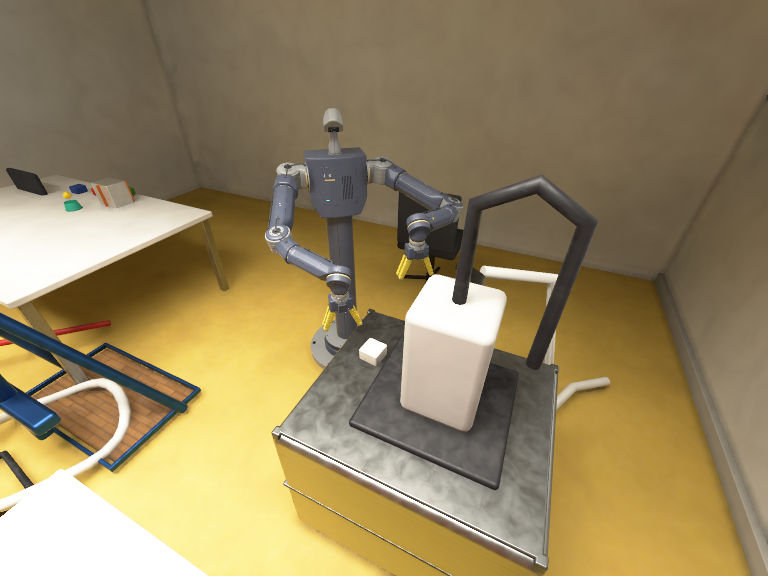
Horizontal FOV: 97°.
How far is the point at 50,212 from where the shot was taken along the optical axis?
2.624 m

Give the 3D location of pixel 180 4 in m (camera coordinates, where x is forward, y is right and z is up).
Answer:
(3.807, -2.279, 3.175)

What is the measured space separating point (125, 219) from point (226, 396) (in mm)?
1564

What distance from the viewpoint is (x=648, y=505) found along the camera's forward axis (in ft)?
5.437

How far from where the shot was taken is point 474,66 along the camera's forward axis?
2.954 m

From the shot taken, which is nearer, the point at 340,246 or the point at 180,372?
the point at 340,246

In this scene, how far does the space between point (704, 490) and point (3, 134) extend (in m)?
5.980

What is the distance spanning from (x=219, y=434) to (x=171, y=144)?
4.403 meters

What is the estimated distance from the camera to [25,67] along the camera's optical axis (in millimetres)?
3247

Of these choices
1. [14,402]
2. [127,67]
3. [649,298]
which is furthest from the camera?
[127,67]

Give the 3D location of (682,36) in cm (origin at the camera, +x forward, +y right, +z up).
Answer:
(235.6, 206.9, 174.3)

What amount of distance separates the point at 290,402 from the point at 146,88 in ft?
14.784

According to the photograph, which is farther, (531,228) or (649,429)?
(531,228)

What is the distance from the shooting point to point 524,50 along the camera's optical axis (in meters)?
2.755

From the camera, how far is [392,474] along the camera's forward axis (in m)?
1.070

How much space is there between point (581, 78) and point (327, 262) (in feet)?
9.063

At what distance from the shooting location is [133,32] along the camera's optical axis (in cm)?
396.0

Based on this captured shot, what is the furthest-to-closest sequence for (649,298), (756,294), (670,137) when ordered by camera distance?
(649,298) > (670,137) > (756,294)

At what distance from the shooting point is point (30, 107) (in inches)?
131.69

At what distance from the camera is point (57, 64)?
3.443m

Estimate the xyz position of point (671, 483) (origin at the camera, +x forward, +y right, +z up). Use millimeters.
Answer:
(1742, 1473, -1002)

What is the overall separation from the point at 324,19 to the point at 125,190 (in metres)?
2.401

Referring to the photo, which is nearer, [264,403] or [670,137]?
[264,403]
